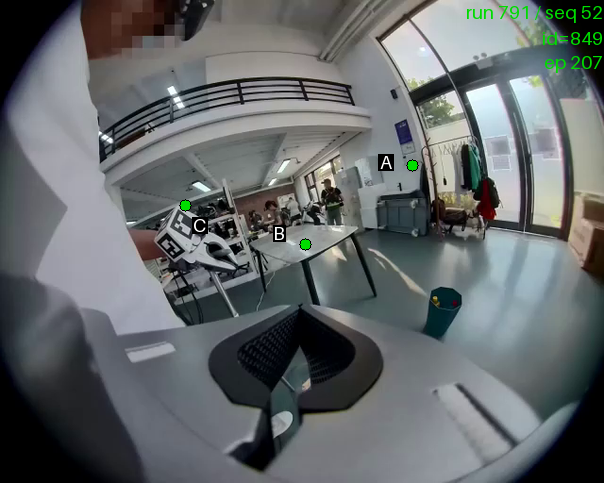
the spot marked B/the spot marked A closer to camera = the spot marked B
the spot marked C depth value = 1.88 metres
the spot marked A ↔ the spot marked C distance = 4.08 metres
